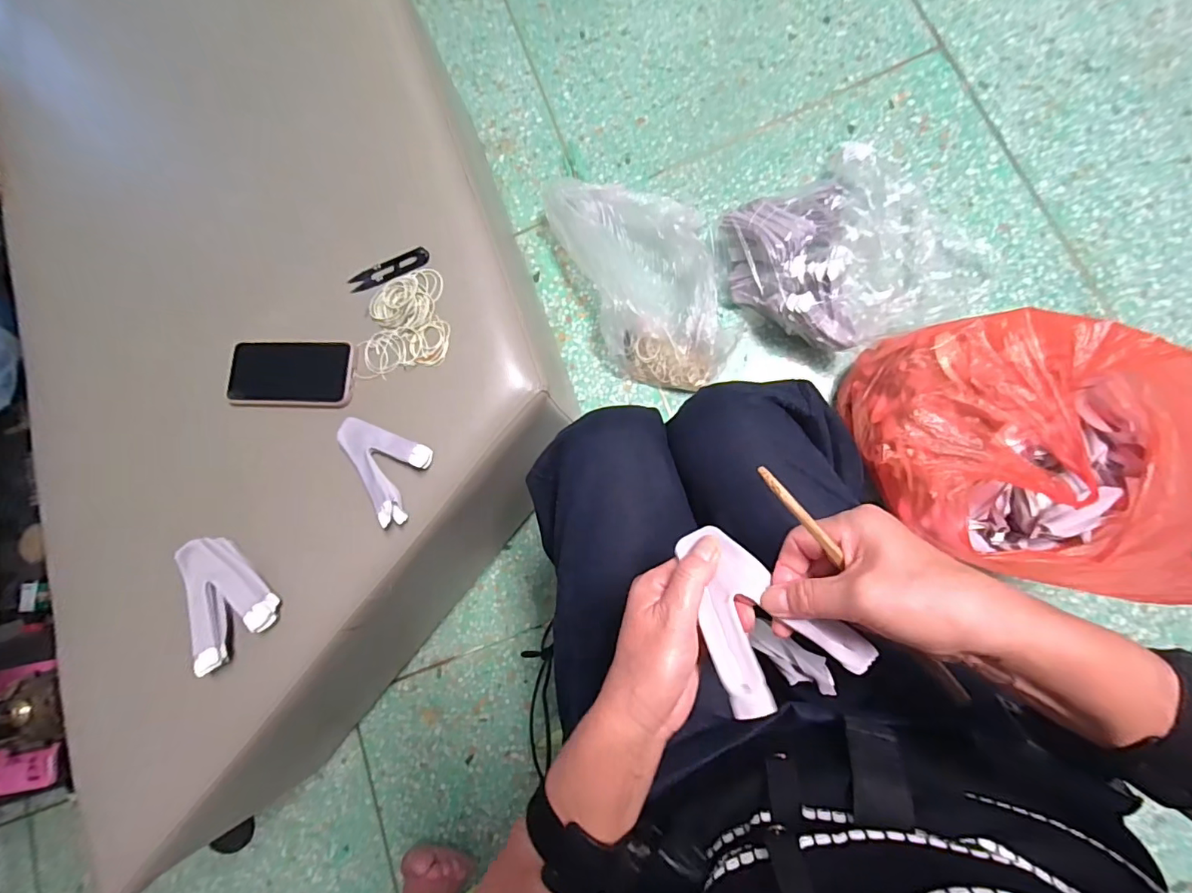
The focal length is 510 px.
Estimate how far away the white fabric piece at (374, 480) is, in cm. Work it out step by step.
Opposite edges: (340, 426), (430, 465)
Actual size ≈ 10.6 cm
Size in pixels = √((430 − 340)² + (465 − 426)²) = 98 px
Depth = focal length × actual size ÷ size in pixels = 510 × 10.6 ÷ 98 = 55.2 cm
